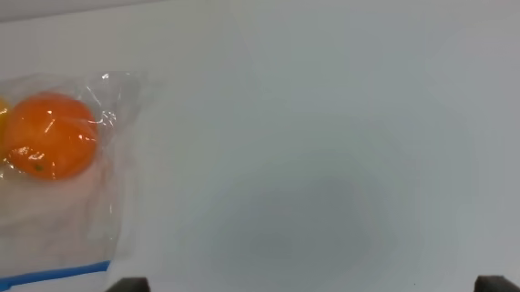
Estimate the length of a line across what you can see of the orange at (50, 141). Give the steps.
Real span ≈ 7.6 cm
Opposite edges: (44, 179), (58, 93)
Apparent span = √((58 - 44)² + (179 - 93)²) = 87 px
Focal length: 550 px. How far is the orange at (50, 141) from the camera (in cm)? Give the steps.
Distance = focal length × real span / apparent span = 550 × 7.6 / 87 = 48.0 cm
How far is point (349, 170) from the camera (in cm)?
47.0
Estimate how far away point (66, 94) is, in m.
0.569
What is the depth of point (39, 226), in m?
0.476
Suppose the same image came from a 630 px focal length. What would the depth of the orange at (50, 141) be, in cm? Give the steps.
Distance = focal length × real span / apparent span = 630 × 7.6 / 87 = 55.0 cm
